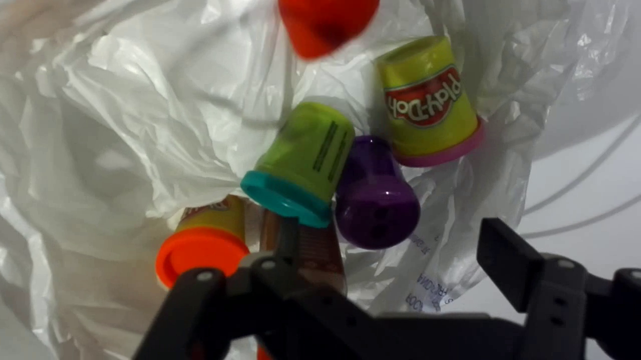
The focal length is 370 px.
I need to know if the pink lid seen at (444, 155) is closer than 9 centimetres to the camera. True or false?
false
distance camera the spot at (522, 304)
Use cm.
Somewhere near 13.1 centimetres.
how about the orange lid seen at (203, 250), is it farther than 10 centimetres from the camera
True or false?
true
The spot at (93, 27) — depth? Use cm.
Depth: 17.1 centimetres.
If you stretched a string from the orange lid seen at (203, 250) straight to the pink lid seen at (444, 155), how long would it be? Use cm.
~13.6 centimetres
